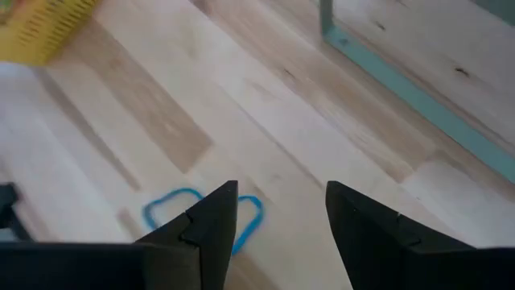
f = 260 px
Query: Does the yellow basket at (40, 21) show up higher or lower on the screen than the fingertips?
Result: higher
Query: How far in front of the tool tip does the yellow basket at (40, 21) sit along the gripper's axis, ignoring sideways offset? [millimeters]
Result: about 210 mm
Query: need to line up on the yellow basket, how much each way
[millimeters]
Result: 243 mm left, 84 mm up
